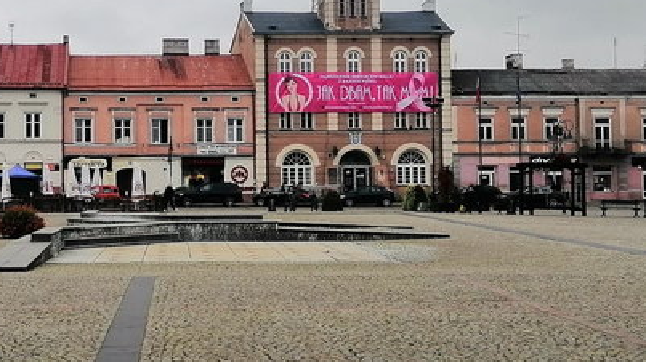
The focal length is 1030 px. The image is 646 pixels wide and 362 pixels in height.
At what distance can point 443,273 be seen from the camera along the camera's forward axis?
15463 millimetres

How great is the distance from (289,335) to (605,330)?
2.84 metres

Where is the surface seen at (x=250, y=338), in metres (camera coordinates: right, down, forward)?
(-0.61, 1.35, 8.73)

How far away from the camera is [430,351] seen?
8210 mm

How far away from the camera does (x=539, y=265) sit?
17.0 metres

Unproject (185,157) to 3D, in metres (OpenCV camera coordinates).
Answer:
(-8.65, -1.48, 64.38)

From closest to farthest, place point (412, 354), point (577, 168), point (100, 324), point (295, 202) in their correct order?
point (412, 354) → point (100, 324) → point (577, 168) → point (295, 202)

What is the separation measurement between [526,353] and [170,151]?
5692cm

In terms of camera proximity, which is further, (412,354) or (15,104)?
(15,104)

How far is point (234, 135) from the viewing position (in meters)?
64.8

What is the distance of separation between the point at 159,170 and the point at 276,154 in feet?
24.2

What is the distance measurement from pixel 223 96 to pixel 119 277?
50.7 m

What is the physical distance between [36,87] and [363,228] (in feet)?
135

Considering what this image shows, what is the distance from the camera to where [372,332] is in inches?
364

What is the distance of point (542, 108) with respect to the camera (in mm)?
70305

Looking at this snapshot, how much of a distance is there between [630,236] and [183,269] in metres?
14.3

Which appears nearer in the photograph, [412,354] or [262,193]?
[412,354]

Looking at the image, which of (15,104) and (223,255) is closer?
(223,255)

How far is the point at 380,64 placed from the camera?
66.5 m

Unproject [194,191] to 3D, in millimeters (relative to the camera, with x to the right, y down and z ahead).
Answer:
(-7114, 557, 56885)

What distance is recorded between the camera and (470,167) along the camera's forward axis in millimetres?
69068

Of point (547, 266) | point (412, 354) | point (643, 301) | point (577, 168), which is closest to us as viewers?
point (412, 354)

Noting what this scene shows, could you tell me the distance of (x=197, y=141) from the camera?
64.6 m
